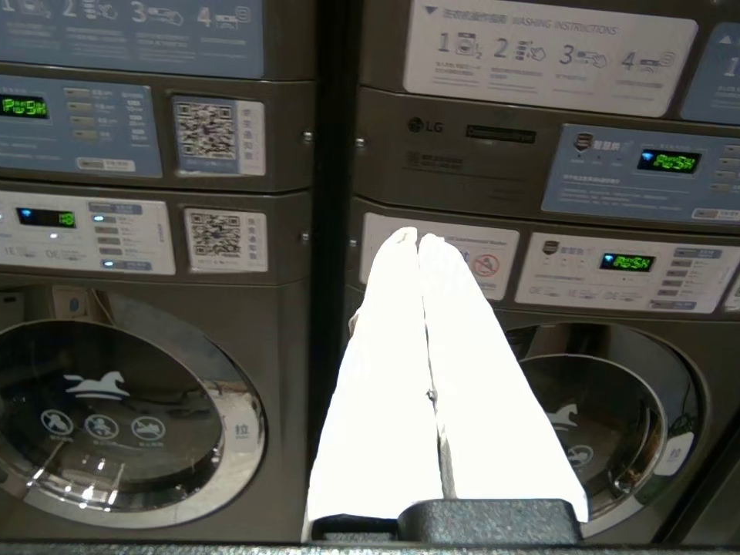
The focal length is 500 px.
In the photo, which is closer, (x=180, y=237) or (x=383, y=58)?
(x=383, y=58)

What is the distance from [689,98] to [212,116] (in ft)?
1.692

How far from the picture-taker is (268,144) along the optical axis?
1.937ft

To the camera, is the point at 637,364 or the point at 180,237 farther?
the point at 637,364

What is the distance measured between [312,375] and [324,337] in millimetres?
75

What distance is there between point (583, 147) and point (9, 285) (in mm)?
742

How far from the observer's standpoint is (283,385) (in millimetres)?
799

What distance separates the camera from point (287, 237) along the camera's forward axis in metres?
0.659

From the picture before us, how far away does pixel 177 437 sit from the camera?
85.8cm

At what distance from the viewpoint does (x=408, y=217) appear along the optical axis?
2.054ft

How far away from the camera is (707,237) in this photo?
63.1 cm

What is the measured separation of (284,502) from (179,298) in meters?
0.482

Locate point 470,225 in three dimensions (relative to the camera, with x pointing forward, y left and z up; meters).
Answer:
(0.627, -0.123, 0.064)

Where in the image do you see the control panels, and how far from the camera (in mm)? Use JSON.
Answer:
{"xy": [664, 173], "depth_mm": 584}

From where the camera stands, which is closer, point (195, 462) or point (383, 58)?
point (383, 58)

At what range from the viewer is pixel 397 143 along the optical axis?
0.579 metres

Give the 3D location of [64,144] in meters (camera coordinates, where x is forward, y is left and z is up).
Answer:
(0.575, 0.344, 0.150)

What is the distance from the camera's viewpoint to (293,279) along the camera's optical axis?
2.290 feet
